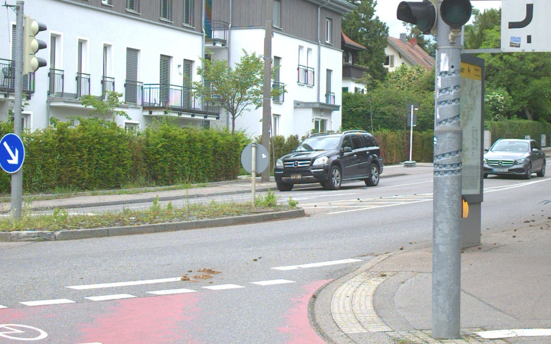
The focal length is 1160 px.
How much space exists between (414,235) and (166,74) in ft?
107

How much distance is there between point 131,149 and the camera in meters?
34.6

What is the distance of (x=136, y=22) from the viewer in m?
47.5

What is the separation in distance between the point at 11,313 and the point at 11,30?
31.1m

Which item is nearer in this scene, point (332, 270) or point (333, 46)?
point (332, 270)

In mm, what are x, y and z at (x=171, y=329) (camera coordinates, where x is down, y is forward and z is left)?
(1278, 9472, 850)

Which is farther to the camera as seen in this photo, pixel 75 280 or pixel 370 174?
pixel 370 174

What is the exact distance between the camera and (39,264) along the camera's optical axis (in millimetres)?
13891

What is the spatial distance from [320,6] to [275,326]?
5640 cm

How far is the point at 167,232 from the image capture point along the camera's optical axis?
1859 centimetres

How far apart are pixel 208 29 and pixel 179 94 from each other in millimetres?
4036

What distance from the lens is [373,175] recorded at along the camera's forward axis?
37398mm

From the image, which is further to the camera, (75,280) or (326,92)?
(326,92)

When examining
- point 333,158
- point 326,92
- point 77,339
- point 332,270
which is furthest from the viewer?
point 326,92

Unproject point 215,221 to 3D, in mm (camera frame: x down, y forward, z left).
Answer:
(829, 19552, 1011)

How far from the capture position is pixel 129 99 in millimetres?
47155

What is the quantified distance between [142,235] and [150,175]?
57.6ft

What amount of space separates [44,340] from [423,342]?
293cm

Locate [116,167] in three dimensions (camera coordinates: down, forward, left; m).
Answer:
(-0.12, 34.13, 4.69)

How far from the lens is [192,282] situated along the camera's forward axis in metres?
12.4

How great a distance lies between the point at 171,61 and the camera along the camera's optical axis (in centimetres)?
5070

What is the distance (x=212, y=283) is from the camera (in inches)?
490

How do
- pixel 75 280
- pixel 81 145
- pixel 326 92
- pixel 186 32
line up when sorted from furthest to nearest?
pixel 326 92
pixel 186 32
pixel 81 145
pixel 75 280
